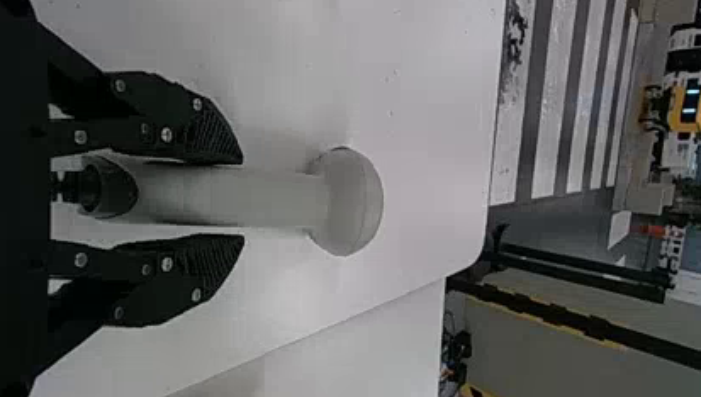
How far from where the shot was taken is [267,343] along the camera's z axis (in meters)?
0.266

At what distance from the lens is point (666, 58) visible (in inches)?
260.35

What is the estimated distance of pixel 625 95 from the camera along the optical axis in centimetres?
479.2

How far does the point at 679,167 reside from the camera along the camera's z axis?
22.508 ft

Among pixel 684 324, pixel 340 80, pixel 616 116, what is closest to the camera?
pixel 340 80

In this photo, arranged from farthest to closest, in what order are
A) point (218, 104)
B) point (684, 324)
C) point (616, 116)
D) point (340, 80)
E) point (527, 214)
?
point (616, 116) → point (527, 214) → point (684, 324) → point (340, 80) → point (218, 104)

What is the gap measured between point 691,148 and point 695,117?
2166mm

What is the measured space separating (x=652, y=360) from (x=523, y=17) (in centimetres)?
198.1

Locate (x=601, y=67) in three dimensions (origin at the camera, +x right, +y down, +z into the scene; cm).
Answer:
(261.1, -136.9, 373.5)

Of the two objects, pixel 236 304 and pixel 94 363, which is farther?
pixel 236 304

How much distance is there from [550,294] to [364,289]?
6.991ft

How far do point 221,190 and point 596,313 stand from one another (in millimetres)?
2278

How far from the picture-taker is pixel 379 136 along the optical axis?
321mm

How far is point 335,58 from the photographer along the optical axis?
0.274 m

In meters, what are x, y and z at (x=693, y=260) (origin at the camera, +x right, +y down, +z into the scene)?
(9.271, 1.679, 9.691)

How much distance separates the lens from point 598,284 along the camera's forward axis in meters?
1.728

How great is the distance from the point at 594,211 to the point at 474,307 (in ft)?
10.652

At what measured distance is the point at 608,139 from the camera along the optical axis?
175.46 inches

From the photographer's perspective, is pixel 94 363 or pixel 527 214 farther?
pixel 527 214

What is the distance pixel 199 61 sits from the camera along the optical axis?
205 mm

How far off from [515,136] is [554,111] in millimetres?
771

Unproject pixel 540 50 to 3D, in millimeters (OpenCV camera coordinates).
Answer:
(1322, -1035, 2514)

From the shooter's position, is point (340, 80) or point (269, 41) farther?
point (340, 80)
